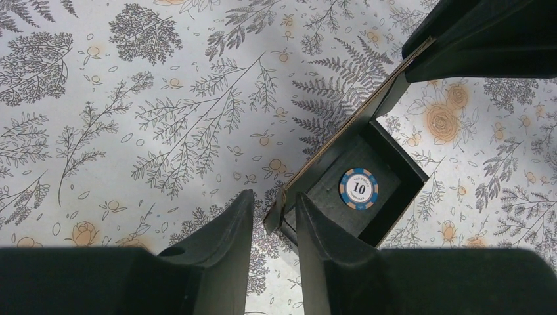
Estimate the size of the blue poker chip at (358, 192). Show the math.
Real span ≈ 4.0 cm
Opposite edges: (358, 168), (358, 210)
Apparent span = 210 − 168 = 42 px
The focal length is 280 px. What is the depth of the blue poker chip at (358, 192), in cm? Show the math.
Depth = focal length × real span ÷ apparent span = 280 × 4.0 ÷ 42 = 26.7 cm
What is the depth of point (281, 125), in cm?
26.9
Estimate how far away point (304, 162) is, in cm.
26.7
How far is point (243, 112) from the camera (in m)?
0.263
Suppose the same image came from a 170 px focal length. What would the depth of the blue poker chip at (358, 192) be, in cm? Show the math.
Depth = focal length × real span ÷ apparent span = 170 × 4.0 ÷ 42 = 16.2 cm
